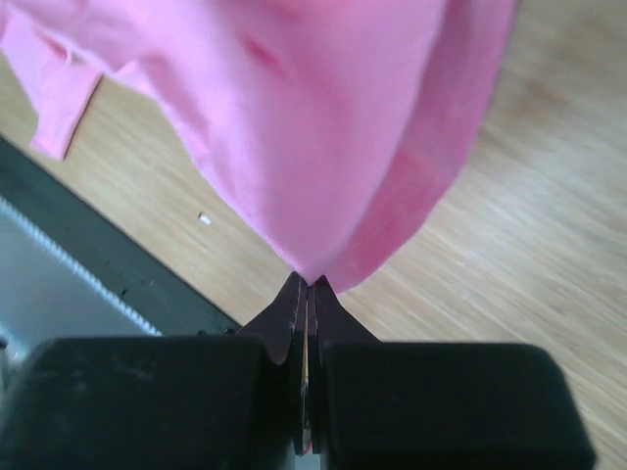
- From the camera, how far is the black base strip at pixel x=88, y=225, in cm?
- About 46.6cm
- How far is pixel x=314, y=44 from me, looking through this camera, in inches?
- About 9.4in
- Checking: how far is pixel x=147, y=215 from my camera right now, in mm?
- About 411mm
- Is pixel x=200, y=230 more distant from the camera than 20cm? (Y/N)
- Y
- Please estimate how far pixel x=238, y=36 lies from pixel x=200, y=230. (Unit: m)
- About 0.197m
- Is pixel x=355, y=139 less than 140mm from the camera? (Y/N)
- N
